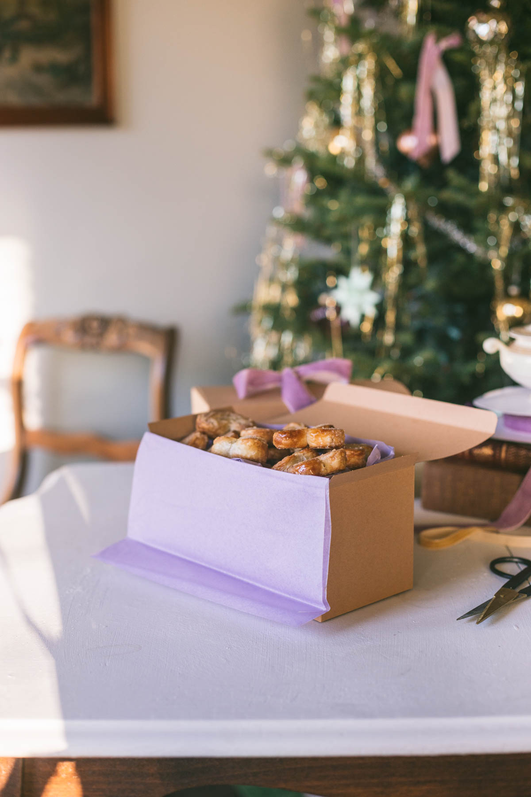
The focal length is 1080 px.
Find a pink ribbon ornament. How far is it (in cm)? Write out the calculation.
Location: (443, 101)
Opposite edges: (434, 34), (442, 160)
Apparent size = sqrt((442 - 434)**2 + (160 - 34)**2) = 126 px
Actual size ~ 23.5 cm
Distance from the camera = focal length * actual size / apparent size = 1080 * 23.5 / 126 = 201.4 cm
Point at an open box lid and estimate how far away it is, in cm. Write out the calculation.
Location: (400, 420)
Opposite edges: (278, 418), (491, 434)
Apparent size = sqrt((491 - 278)**2 + (434 - 418)**2) = 214 px
Actual size ~ 22.4 cm
Distance from the camera = focal length * actual size / apparent size = 1080 * 22.4 / 214 = 113.0 cm
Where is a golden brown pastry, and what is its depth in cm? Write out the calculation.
Location: (309, 438)
Opposite edges: (273, 439), (344, 436)
Apparent size = sqrt((344 - 273)**2 + (439 - 436)**2) = 71 px
Actual size ~ 7.0 cm
Distance from the camera = focal length * actual size / apparent size = 1080 * 7.0 / 71 = 106.5 cm
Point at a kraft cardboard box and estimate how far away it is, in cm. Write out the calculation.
Location: (290, 513)
Opposite edges: (102, 558), (490, 434)
Apparent size = sqrt((490 - 102)**2 + (558 - 434)**2) = 407 px
Actual size ~ 38.3 cm
Distance from the camera = focal length * actual size / apparent size = 1080 * 38.3 / 407 = 101.6 cm
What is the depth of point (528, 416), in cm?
118.7
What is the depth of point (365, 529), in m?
0.989
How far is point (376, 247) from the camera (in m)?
2.221
